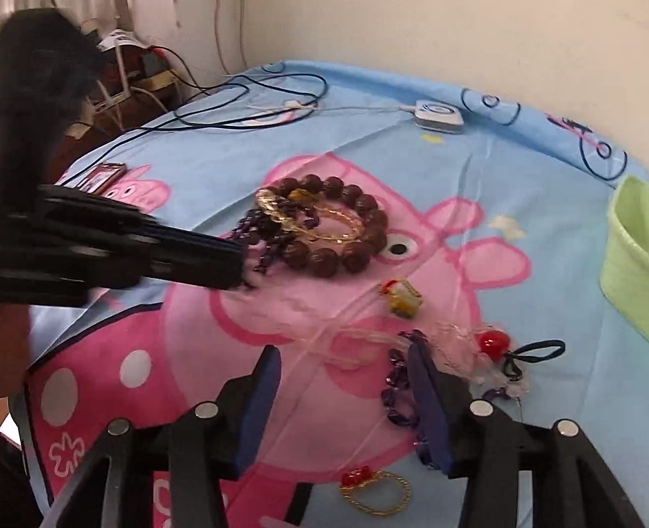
[request] Farther one, pixel (x=362, y=12) or pixel (x=261, y=293)?
(A) pixel (x=362, y=12)
(B) pixel (x=261, y=293)
[reply] A
[request] Compare pixel (x=379, y=390) with pixel (x=285, y=204): which one is closer to the camera?
(A) pixel (x=379, y=390)
(B) pixel (x=285, y=204)
[reply] A
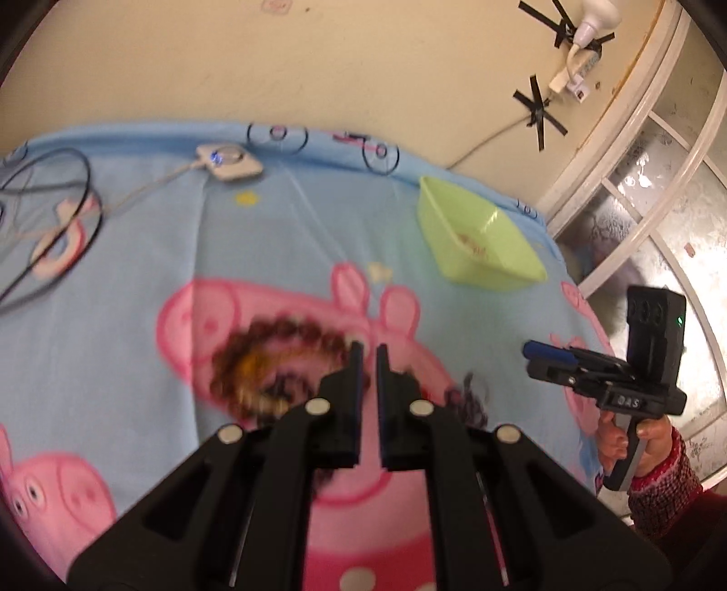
[request] Farther one, pixel (x=557, y=410) or pixel (x=153, y=308)?
(A) pixel (x=153, y=308)
(B) pixel (x=557, y=410)
[reply] B
[request] Compare pixel (x=260, y=305) with pixel (x=254, y=117): which one is closer to the camera?
(A) pixel (x=260, y=305)
(B) pixel (x=254, y=117)
[reply] A
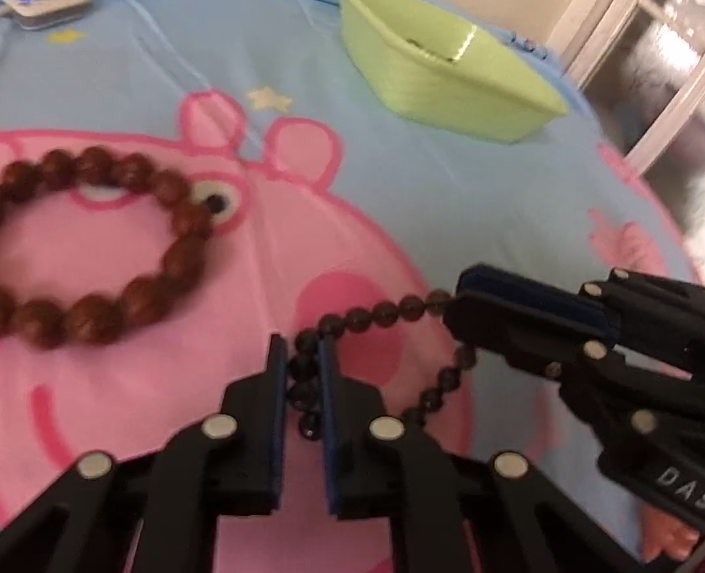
[request] Farther one, pixel (x=239, y=437) or pixel (x=420, y=259)?
(A) pixel (x=420, y=259)
(B) pixel (x=239, y=437)
[reply] A
[request] Compare pixel (x=169, y=516) with pixel (x=490, y=85): which one is closer to the camera?
(A) pixel (x=490, y=85)
(B) pixel (x=169, y=516)
[reply] B
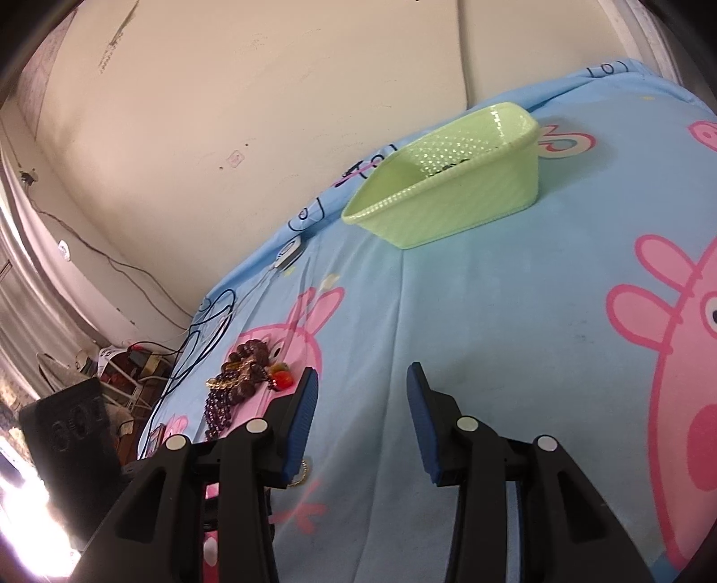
[request] Farther one, pixel (x=218, y=316) or pixel (x=498, y=265)?
(A) pixel (x=498, y=265)
(B) pixel (x=218, y=316)
[reply] B
[request] Compare pixel (x=317, y=347) with pixel (x=200, y=263): which one is closer to the camera?
(A) pixel (x=200, y=263)
(B) pixel (x=317, y=347)
[reply] B
